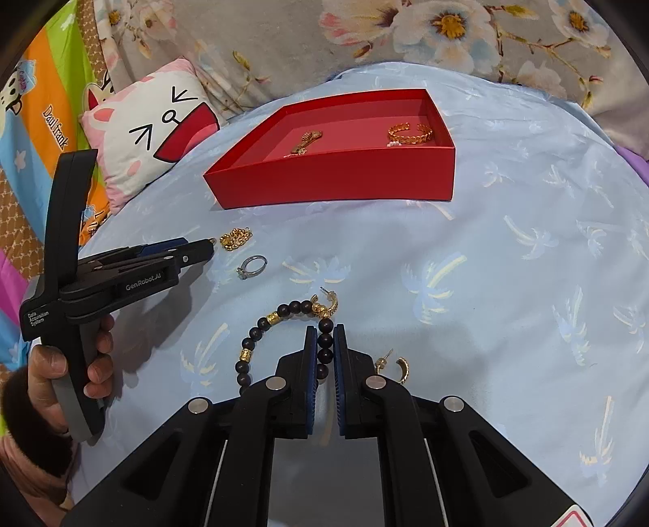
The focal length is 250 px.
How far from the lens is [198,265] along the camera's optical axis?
0.21m

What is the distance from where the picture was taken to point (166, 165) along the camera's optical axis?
464 mm

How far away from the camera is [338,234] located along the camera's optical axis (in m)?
0.19

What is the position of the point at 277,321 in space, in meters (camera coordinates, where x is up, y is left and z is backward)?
(-0.030, 0.030, -0.153)

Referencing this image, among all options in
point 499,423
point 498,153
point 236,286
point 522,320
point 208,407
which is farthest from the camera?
point 498,153

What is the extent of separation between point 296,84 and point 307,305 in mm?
580

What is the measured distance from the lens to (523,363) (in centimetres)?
9.7

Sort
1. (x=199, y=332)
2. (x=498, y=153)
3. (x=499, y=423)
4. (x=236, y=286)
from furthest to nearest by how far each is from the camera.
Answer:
(x=498, y=153) > (x=236, y=286) > (x=199, y=332) > (x=499, y=423)

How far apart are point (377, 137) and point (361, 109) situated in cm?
9.6

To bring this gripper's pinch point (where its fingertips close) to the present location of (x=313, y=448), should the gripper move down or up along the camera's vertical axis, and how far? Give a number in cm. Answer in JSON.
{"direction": "down", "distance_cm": 4.9}

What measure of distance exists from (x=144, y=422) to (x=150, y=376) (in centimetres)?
3.8

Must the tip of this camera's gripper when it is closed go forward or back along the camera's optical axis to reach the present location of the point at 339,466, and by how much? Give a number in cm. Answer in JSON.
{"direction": "back", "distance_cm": 3.7}

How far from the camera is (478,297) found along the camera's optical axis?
0.426 feet

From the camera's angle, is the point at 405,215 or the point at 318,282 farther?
the point at 405,215

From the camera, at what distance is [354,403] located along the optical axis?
6.8 cm

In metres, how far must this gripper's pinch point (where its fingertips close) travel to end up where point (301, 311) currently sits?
0.03

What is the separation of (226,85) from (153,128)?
0.24 meters

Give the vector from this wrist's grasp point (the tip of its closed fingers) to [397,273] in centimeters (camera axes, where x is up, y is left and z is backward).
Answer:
(3.6, -4.4, -2.6)

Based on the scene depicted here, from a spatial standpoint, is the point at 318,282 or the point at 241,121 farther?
the point at 241,121

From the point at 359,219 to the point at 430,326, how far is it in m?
0.10

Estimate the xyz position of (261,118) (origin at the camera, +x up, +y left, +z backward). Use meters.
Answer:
(0.324, 0.135, -0.442)

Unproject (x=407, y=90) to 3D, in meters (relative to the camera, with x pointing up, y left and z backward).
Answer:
(0.278, -0.123, -0.293)

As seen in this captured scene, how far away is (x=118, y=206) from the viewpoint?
1.427ft

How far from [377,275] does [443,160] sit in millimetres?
101

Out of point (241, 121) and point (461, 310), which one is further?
point (241, 121)

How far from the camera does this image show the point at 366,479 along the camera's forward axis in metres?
0.09

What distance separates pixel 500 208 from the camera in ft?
0.56
